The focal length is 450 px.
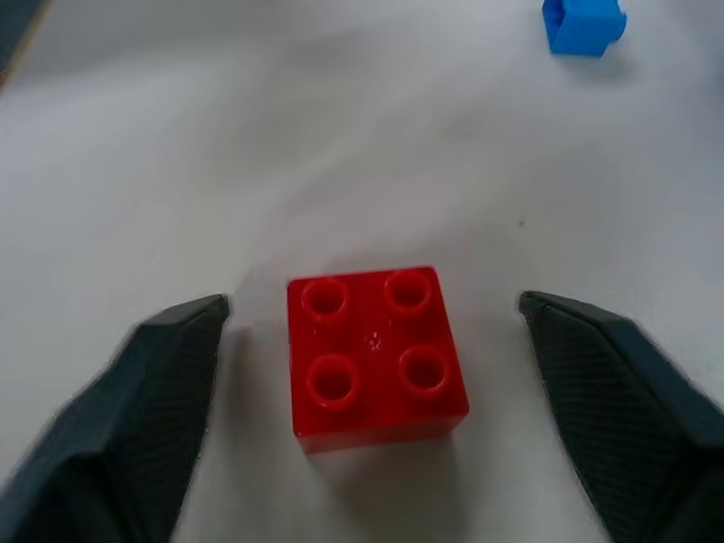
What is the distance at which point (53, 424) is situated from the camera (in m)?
0.060

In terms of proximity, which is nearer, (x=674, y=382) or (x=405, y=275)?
(x=674, y=382)

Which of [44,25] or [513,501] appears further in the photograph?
[44,25]

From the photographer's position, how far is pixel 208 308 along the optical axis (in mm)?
89

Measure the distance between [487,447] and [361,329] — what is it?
0.119ft

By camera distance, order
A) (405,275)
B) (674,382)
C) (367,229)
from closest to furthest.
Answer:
1. (674,382)
2. (405,275)
3. (367,229)

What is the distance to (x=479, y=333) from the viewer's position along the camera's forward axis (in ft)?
0.335

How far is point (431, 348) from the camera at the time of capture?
3.11 inches

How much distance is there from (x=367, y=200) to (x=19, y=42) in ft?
0.456

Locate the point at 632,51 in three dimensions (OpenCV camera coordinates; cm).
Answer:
(10.1, -8.0, 16.1)

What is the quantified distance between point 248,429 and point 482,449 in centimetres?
4.8

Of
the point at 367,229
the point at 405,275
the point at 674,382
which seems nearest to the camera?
the point at 674,382

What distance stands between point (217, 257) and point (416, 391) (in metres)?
0.063

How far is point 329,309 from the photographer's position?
0.088m

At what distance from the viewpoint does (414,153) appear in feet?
0.446

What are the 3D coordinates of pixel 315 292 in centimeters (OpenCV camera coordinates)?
(-0.8, 0.4, 8.6)

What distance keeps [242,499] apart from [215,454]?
0.011m

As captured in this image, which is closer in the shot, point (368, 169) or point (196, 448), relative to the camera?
point (196, 448)

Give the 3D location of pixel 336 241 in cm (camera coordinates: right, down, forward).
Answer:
(-0.5, -0.8, 11.9)

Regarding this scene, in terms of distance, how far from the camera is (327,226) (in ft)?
0.398

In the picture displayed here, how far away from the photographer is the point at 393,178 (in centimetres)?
13.1

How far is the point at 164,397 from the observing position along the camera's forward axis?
68 mm

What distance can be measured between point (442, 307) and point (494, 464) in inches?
1.33
